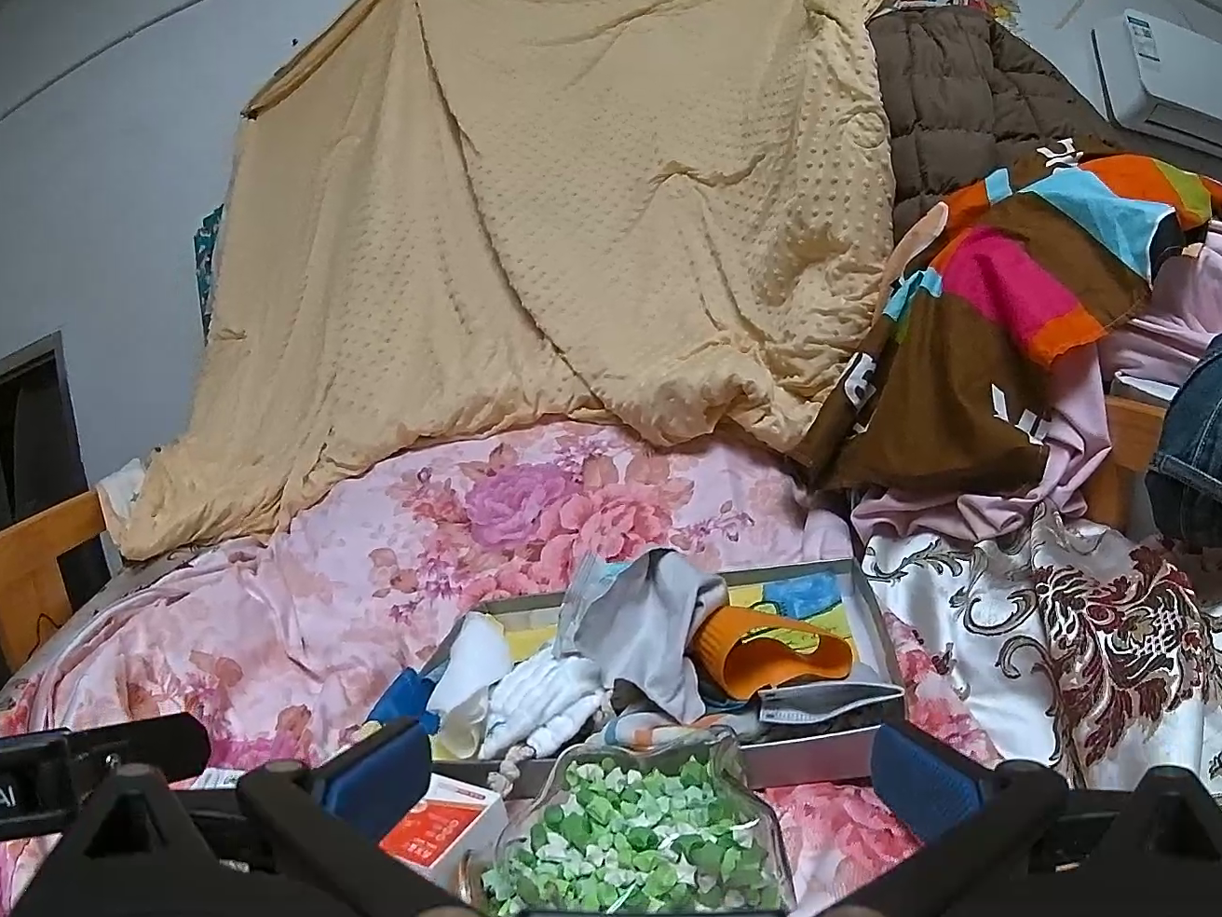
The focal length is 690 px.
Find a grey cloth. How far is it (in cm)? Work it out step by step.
Position in the image: (634, 632)
Edges: (630, 685), (690, 564)
Size in the image = √((690 - 630)² + (685 - 564)²) = 135 px
Physical size ≈ 8.2 cm
Distance = focal length · physical size / size in the image = 690 · 8.2 / 135 = 41.9 cm
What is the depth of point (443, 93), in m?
0.95
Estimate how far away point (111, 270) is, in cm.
110.1
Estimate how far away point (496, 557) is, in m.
0.71
